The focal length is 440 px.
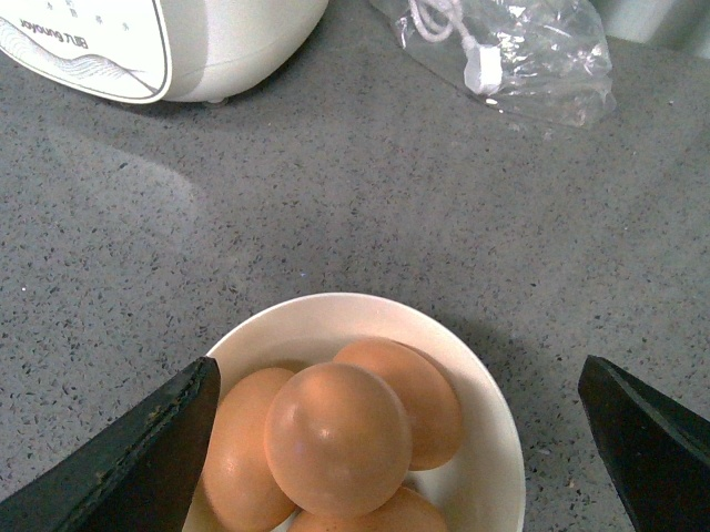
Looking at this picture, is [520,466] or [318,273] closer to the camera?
[520,466]

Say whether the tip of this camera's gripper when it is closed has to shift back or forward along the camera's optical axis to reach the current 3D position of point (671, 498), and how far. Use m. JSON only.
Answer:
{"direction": "back", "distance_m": 0.025}

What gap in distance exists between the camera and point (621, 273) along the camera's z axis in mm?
251

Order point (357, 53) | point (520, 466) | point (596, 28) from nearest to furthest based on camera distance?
point (520, 466) < point (596, 28) < point (357, 53)

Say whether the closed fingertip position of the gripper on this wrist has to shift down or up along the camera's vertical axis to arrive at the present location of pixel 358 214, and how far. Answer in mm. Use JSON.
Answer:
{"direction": "up", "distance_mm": 56}

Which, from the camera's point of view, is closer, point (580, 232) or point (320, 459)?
point (320, 459)

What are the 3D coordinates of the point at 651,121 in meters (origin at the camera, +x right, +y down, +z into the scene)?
(0.226, -0.115, 0.335)

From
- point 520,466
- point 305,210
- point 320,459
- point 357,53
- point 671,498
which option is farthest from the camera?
point 357,53

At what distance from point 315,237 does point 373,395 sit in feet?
0.47

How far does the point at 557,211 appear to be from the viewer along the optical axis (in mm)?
275

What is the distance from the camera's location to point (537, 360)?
8.52 inches

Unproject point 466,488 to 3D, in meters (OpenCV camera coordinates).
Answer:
(0.040, 0.078, 0.158)

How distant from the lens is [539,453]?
7.54 inches

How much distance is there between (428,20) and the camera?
1.174 ft

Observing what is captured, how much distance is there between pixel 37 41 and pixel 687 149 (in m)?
0.43

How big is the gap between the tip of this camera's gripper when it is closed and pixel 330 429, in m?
0.03

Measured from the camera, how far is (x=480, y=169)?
291mm

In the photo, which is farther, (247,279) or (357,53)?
(357,53)

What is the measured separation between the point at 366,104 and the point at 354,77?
34 mm

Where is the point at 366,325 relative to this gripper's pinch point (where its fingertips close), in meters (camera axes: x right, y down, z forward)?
(-0.004, -0.001, 0.075)

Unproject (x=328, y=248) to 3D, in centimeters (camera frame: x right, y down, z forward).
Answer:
(-1.5, -1.3, 24.4)

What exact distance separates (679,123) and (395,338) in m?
0.32

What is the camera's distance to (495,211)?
27.0 cm

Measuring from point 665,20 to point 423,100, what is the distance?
0.851 ft

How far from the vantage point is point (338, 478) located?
112mm

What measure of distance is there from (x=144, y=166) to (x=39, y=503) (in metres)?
0.25

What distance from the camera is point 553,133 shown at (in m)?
0.32
